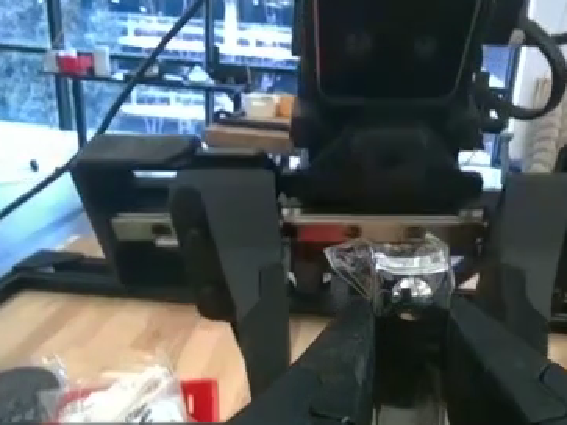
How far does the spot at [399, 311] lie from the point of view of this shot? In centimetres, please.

9.4 cm or so.

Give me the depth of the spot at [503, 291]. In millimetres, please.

The spot at [503, 291] sits about 122 mm away.

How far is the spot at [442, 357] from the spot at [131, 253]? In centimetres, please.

Around 11.7 cm.

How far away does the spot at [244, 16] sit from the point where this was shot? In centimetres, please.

About 427.3 cm from the camera.

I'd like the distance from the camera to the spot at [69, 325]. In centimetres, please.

Estimated at 61.6 cm.

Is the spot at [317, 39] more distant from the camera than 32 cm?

no

